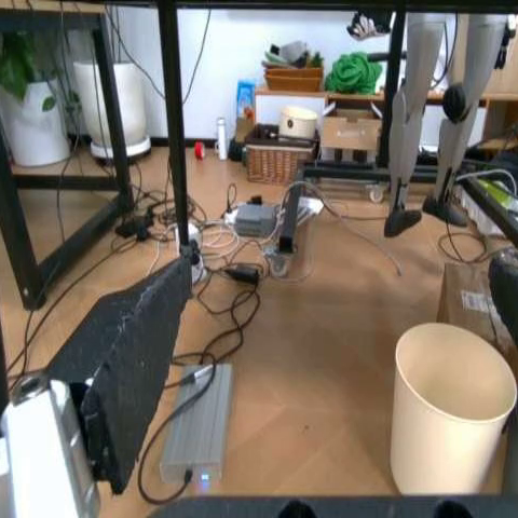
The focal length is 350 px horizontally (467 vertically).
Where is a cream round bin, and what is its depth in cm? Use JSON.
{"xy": [455, 389], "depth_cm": 76.5}
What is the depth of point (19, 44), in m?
2.154
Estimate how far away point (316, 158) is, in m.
2.127
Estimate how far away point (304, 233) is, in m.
1.681
